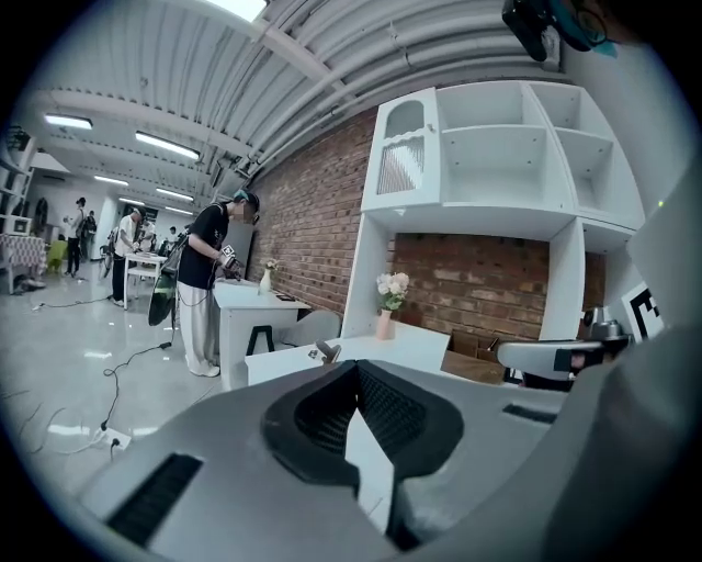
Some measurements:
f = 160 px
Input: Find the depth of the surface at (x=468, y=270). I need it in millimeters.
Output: roughly 636 millimeters
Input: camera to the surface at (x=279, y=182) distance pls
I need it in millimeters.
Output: roughly 1943 millimeters
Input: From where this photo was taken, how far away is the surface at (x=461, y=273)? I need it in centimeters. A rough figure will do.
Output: roughly 66 centimeters
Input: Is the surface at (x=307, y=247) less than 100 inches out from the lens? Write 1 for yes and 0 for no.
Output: 1
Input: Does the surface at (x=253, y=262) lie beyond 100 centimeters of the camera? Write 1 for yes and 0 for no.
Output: 1
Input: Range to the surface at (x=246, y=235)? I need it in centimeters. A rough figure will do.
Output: roughly 205 centimeters
